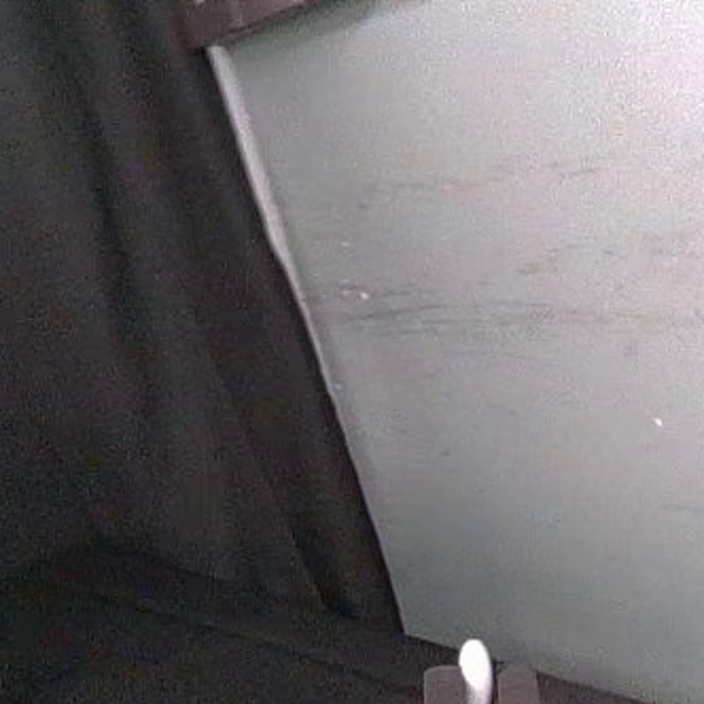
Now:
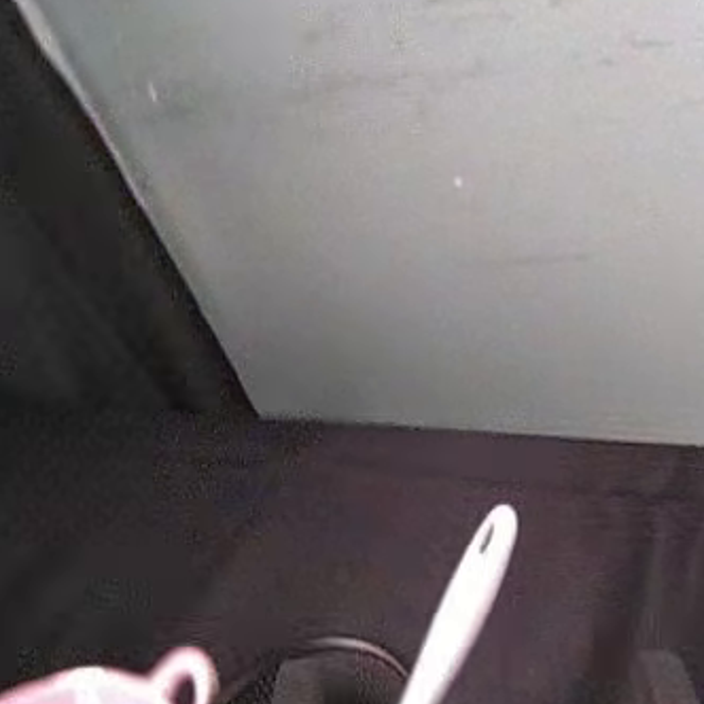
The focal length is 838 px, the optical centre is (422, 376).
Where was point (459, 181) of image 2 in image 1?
[659, 422]
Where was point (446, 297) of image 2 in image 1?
[624, 534]
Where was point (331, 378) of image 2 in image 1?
[485, 592]
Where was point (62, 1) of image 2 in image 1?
[300, 206]
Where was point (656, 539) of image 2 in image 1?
out of view
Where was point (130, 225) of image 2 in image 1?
[317, 412]
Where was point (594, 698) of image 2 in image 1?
out of view
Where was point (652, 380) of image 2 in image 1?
out of view
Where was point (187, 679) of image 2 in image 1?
out of view
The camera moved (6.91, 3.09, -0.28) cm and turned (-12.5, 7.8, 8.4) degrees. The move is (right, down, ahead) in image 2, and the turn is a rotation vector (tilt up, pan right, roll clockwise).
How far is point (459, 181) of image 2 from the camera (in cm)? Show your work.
Match in image 1: (659, 422)
Lens distortion: small
Corrected for the turn = (659, 422) rotated by (12.5, -7.8, -8.4) degrees = (533, 213)
Shift in x = 533 - 459 = 74 px
Pixels from centre = 533 - 422 = 111 px
Depth = (focal length × move right - pixels from centre × move ahead) / shift = (838 × 6.91 - 111 × (-0.28)) / 74 = (5790.58 - (-31.08)) / 74 = 5821.66 / 74 = 78.7 cm
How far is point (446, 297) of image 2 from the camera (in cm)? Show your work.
Match in image 1: (624, 534)
Lens distortion: small
Corrected for the turn = (624, 534) rotated by (12.5, -7.8, -8.4) degrees = (511, 326)
Shift in x = 511 - 446 = 65 px
Pixels from centre = 511 - 422 = 89 px
Depth = (focal length × move right - pixels from centre × move ahead) / shift = (838 × 6.91 - 89 × (-0.28)) / 65 = (5790.58 - (-24.92)) / 65 = 5815.5 / 65 = 89.5 cm
